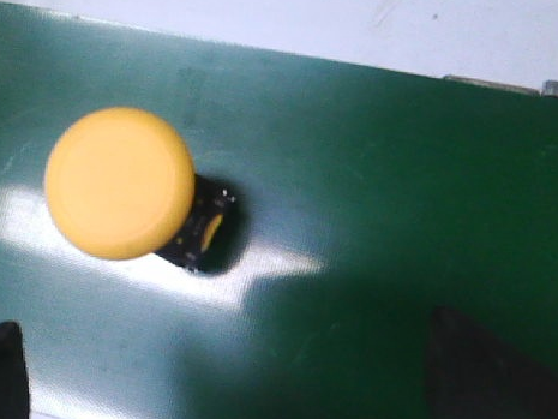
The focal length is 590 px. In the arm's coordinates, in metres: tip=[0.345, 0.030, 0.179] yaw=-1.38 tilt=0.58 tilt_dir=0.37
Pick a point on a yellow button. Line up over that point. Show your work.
Yellow button: at (118, 181)
Going straight down, the gripper lands at: (264, 347)
Error right in the picture ≈ -0.029 m
Error up in the picture ≈ 0.041 m
Picture right, in the arm's axes = (cos(yaw), sin(yaw)) = (cos(-1.38), sin(-1.38)) = (0.190, -0.982)
Picture up, in the arm's axes = (-sin(yaw), cos(yaw)) = (0.982, 0.190)
Move = error right · picture right + error up · picture up = -0.029 · (0.190, -0.982) + 0.041 · (0.982, 0.190) = (0.035, 0.036) m
Goal = tip + move = (0.345, 0.030) + (0.035, 0.036) = (0.380, 0.066) m
Distance to move = √(0.035² + 0.036²) = 0.050 m
Lined up before the move (within 0.02 m)? 0.050 ≥ 0.02, so no
